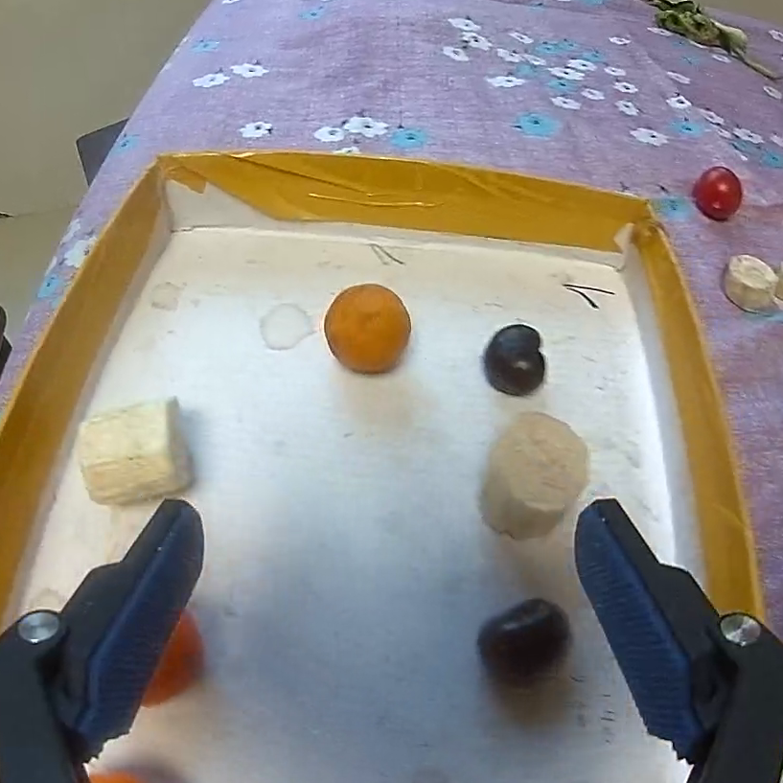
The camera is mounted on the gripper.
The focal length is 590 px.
With pixel x growing to the right, is the x of the red tomato near <718, 188> minus the x of the dark fruit near <510, 360> negative or positive?
Answer: positive
Which side of the frame, left or right, would you cut away to lose the red tomato near <718, 188> while keeping the dark fruit near <510, 360>?
Answer: right
Measuring in pixels up from the bottom edge of the photo, is the red tomato near <718, 188> at a lesser height than the dark fruit near <510, 360>?
Answer: no
